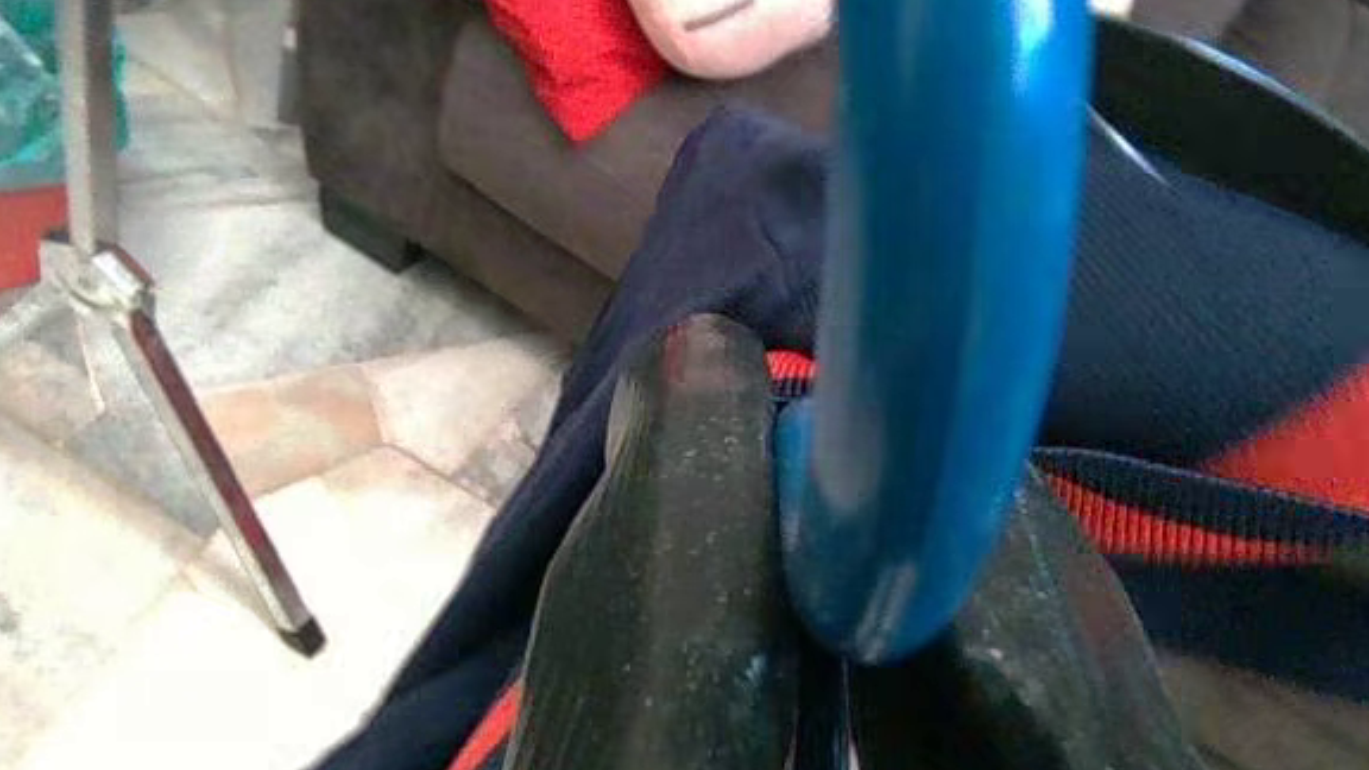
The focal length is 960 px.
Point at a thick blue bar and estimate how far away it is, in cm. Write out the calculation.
Location: (939, 169)
Endpoints: (833, 181), (1080, 198)
Span in pixels = √((1080 − 833)² + (198 − 181)²) = 248 px
Actual span ≈ 1.2 cm
Depth = focal length × actual span ÷ span in pixels = 960 × 1.2 ÷ 248 = 4.6 cm
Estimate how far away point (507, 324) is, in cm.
111.2
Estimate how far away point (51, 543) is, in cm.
76.0
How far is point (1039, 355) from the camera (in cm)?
5.3
